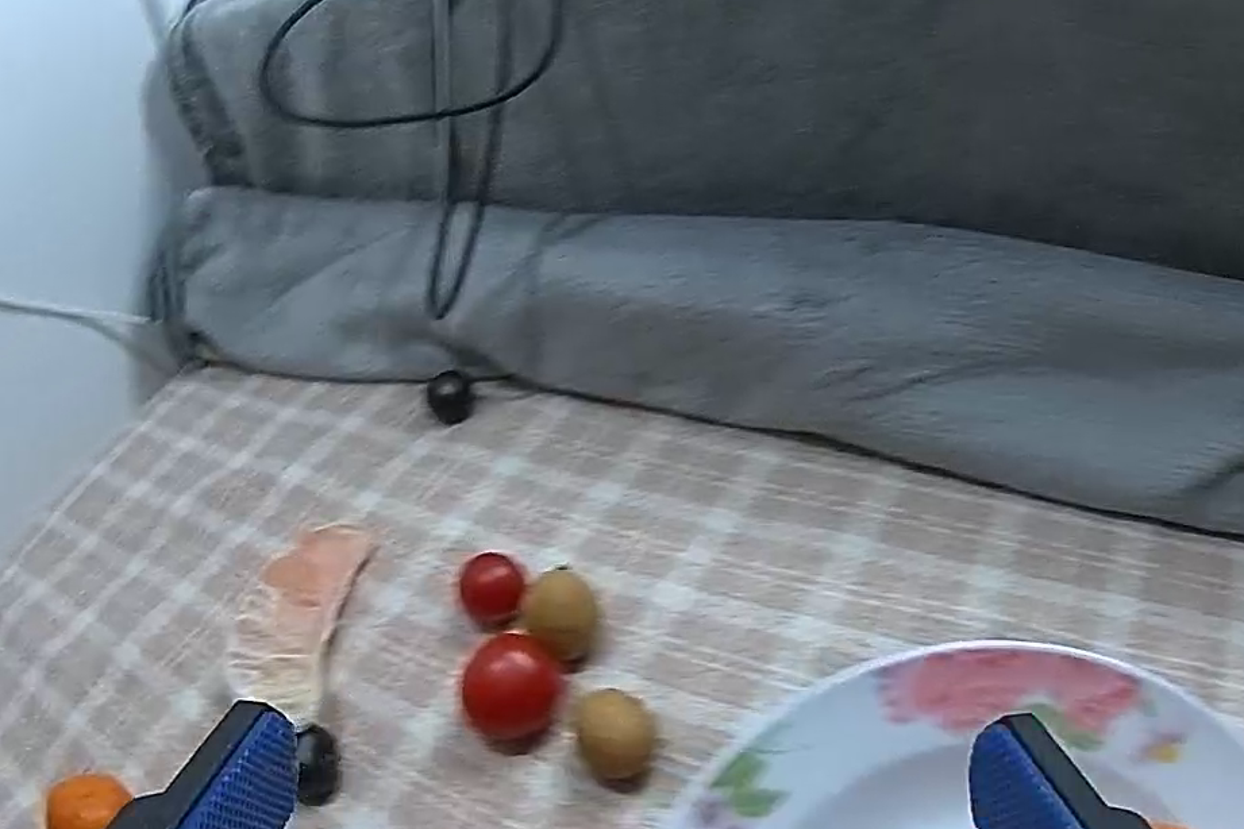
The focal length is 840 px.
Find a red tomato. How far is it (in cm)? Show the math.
Pixel: (512, 679)
Endpoints: (474, 651), (548, 726)
Span in the image = sqrt((548 - 474)**2 + (726 - 651)**2) = 105 px
True span ~ 3.2 cm
Depth = focal length * true span / span in the image = 840 * 3.2 / 105 = 25.6 cm
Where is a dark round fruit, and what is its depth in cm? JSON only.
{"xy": [318, 747], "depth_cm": 24.5}
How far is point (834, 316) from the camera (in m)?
0.29
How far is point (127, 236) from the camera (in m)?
0.44
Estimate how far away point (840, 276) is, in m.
0.29
